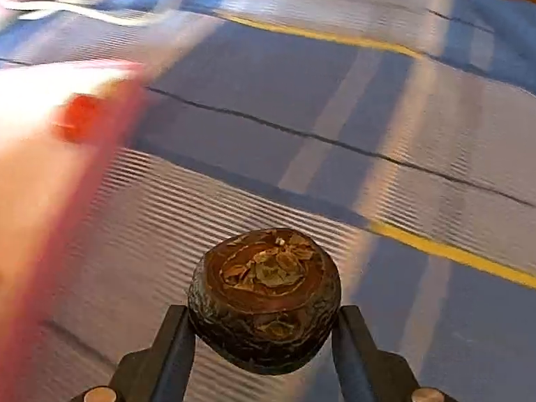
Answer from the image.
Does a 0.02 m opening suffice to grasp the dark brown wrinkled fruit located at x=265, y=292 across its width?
no
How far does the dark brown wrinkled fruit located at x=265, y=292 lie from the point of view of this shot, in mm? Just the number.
111
